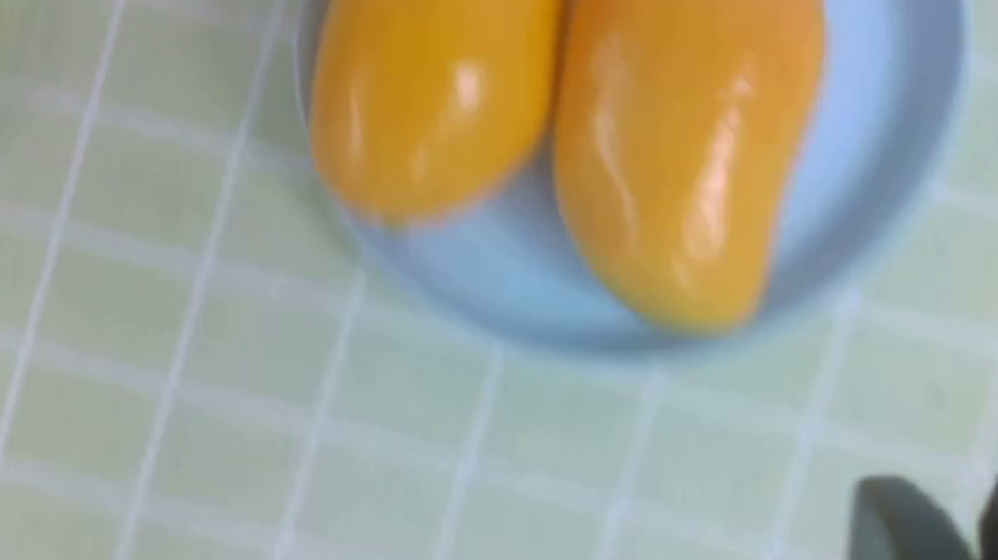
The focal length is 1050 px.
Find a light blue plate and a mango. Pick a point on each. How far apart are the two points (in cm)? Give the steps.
Light blue plate: at (501, 265), depth ≈ 32.3 cm
Mango: at (693, 64), depth ≈ 27.0 cm
Offset in the image plane ≈ 6.9 cm
Depth offset = 32.3 - 27.0 = 5.3 cm
Distance = sqrt(offset in the image plane^2 + depth offset^2) = sqrt(6.9^2 + 5.3^2) = 8.7 cm
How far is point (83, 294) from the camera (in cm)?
33.1
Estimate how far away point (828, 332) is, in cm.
31.9
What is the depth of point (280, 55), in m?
0.329
